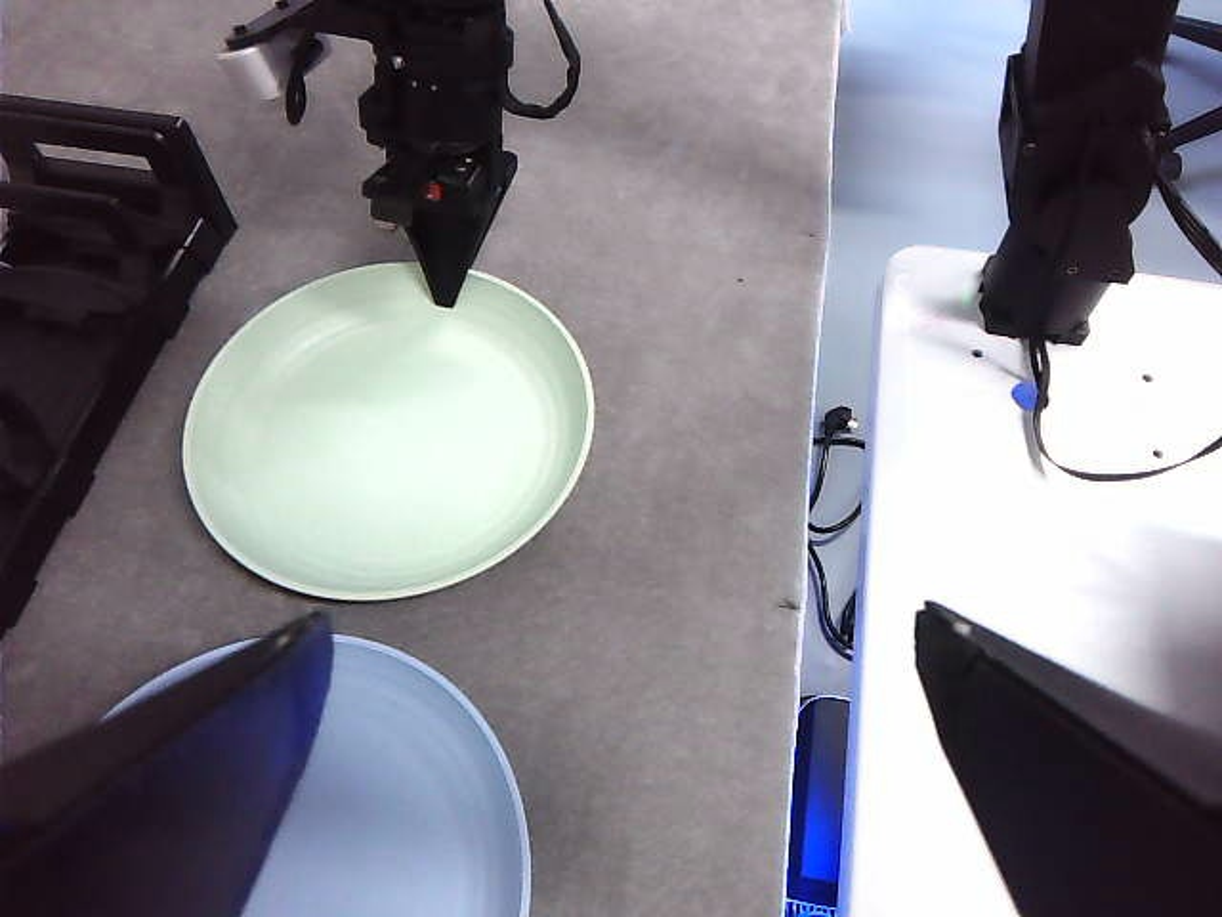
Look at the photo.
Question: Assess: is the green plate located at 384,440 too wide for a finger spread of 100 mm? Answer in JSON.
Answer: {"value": true}

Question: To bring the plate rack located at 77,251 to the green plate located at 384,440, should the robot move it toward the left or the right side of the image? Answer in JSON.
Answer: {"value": "right"}

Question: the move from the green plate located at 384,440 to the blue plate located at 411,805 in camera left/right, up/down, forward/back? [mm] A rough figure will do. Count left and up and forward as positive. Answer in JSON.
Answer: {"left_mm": -38, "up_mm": -151, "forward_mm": -95}

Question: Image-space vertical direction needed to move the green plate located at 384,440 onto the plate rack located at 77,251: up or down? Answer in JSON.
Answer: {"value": "up"}

